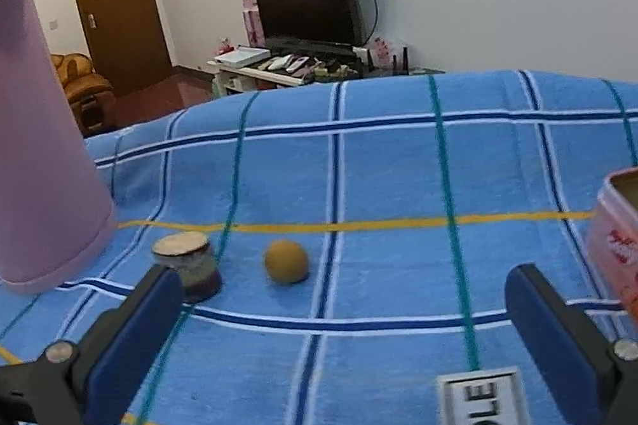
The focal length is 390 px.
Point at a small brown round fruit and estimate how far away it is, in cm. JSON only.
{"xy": [285, 262], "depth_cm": 21.9}
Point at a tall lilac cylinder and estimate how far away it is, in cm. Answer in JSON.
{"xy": [7, 136], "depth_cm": 19.6}
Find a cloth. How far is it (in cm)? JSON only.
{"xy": [386, 168], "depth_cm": 27.7}
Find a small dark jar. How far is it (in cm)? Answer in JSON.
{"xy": [185, 263], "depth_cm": 20.3}
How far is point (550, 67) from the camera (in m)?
1.20
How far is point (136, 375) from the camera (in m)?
0.07
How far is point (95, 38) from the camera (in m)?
3.47
